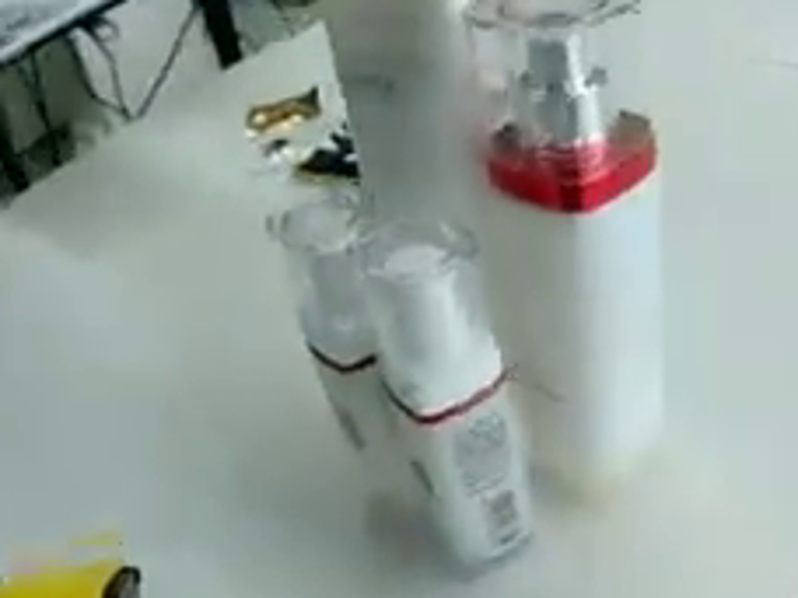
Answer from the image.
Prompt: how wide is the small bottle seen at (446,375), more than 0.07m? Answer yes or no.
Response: no

